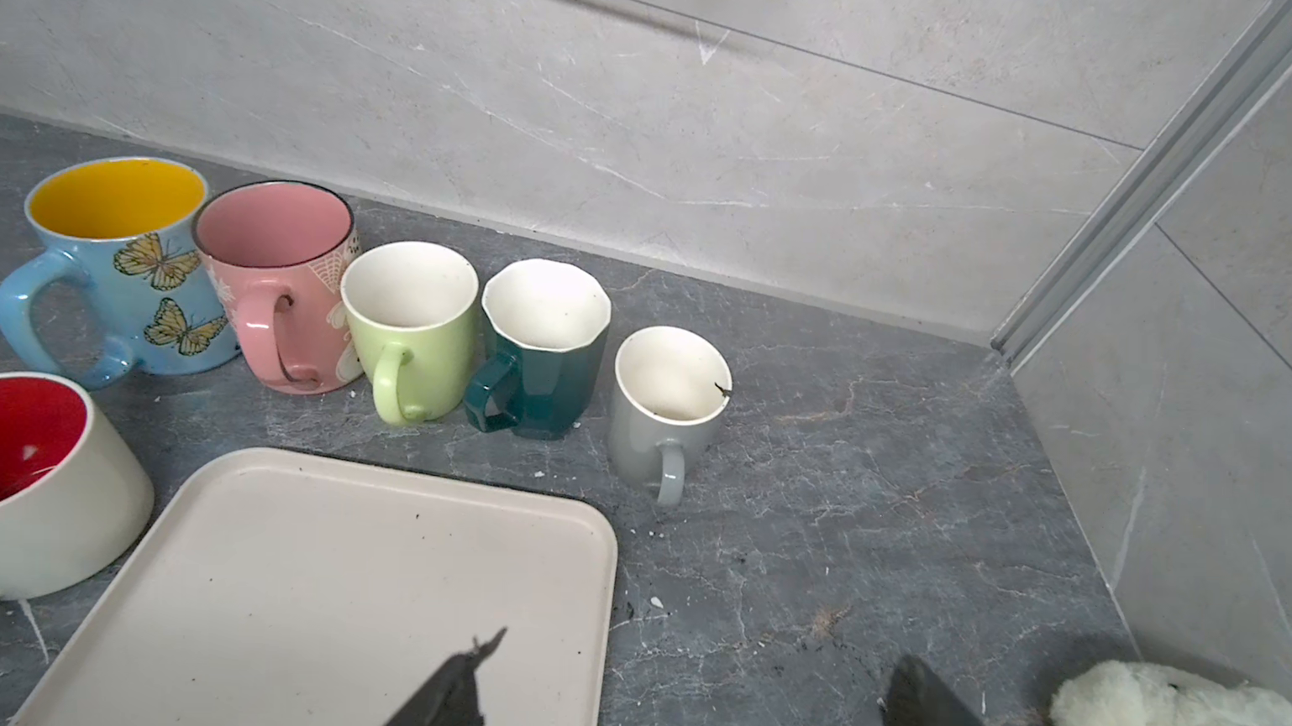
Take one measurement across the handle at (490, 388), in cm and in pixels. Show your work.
True size ≈ 4.9 cm
Endpoints: (487, 431), (494, 357)
Size in pixels = √((494 - 487)² + (431 - 357)²) = 74 px
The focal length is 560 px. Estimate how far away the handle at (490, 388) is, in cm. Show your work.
Distance from the camera = focal length × true size / size in pixels = 560 × 4.9 / 74 = 37.1 cm
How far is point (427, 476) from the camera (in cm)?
40.6
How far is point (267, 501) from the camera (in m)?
0.36
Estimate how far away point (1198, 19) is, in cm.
47.5
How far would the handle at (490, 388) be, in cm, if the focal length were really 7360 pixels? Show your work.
Distance from the camera = focal length × true size / size in pixels = 7360 × 4.9 / 74 = 487.4 cm
